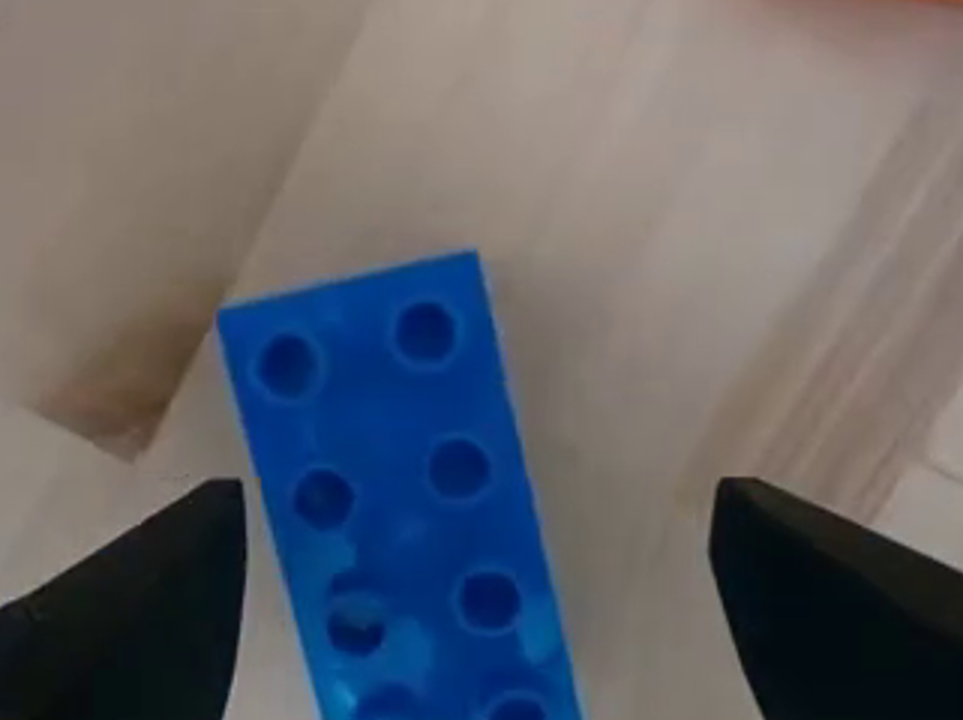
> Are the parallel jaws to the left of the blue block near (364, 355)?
no
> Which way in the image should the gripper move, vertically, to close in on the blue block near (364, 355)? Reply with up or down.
up
